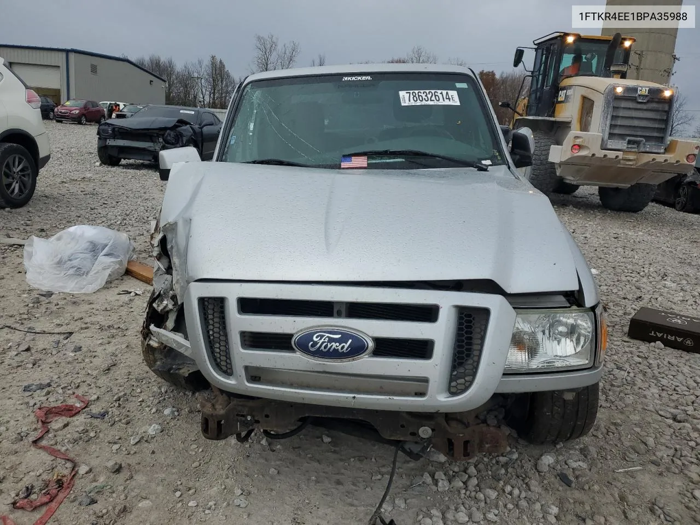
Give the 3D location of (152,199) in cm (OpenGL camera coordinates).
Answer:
(-305, 97, -852)

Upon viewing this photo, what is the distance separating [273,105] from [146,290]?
211 centimetres

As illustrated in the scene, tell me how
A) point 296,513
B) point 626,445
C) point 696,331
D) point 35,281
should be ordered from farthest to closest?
point 35,281
point 696,331
point 626,445
point 296,513

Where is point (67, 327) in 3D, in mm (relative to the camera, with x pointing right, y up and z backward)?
(-1983, -455, -3869)

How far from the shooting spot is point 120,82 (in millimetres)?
51281

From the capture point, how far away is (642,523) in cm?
217

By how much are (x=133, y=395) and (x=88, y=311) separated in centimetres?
143

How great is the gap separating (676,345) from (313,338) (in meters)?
3.27

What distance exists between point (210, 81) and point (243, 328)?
176ft

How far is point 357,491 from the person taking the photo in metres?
2.31

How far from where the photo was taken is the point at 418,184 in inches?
98.2

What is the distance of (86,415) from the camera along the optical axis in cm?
281

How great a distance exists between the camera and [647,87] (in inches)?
345

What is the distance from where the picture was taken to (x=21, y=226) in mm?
6340

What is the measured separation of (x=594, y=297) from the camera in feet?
6.55

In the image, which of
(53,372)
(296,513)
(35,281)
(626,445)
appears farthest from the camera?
(35,281)

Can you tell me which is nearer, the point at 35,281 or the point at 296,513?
the point at 296,513

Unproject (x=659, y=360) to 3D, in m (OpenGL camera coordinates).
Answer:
(2.12, -0.67, -3.76)

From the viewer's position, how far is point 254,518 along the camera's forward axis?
2.14 metres

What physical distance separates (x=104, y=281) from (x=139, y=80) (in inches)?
2194

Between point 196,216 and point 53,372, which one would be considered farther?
point 53,372

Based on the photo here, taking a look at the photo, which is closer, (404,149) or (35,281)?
(404,149)

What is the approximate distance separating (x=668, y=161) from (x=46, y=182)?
10.1m
